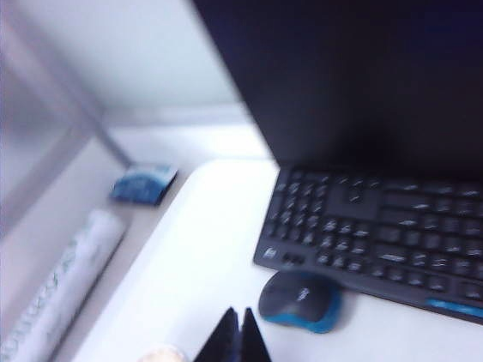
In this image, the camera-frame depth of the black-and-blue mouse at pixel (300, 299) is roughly 41 centimetres.
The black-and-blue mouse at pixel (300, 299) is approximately 6 centimetres in width.
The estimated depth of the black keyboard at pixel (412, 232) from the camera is 40 centimetres.
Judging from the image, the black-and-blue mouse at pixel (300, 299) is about 9 centimetres long.
